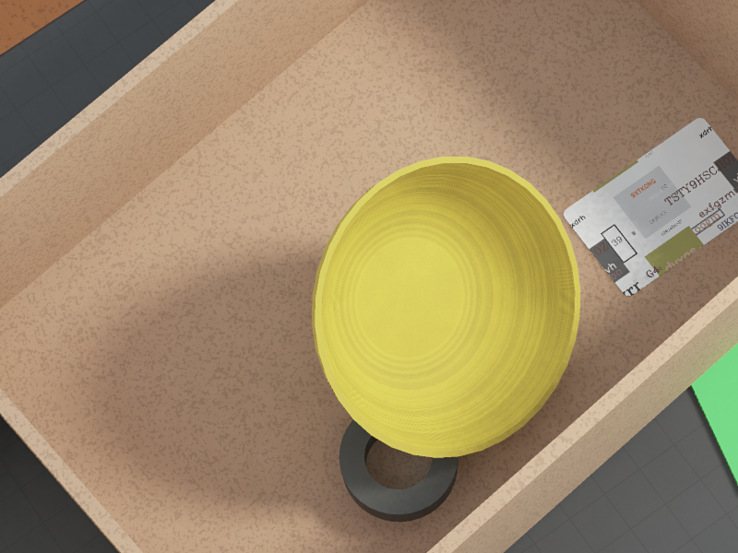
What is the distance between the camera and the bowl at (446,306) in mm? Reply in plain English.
I'd say 1169 millimetres.

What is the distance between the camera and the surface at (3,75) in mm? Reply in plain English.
I'd say 1242 millimetres.

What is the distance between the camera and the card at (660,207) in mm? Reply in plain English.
I'd say 1200 millimetres.

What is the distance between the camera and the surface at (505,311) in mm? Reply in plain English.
I'd say 1174 millimetres.

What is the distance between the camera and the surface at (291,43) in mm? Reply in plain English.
I'd say 1207 millimetres.

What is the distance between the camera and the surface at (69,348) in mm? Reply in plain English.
I'd say 1194 millimetres.

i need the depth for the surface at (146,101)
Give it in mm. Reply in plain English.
Close to 1130 millimetres.

